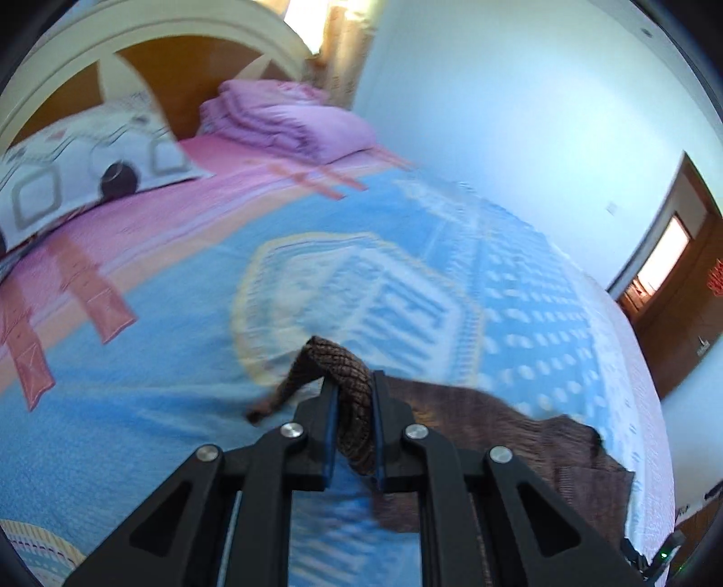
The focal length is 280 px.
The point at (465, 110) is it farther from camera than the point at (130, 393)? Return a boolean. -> true
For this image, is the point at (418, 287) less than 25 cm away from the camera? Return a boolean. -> false
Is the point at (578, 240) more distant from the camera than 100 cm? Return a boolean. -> true
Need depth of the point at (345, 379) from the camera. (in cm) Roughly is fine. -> 11 cm
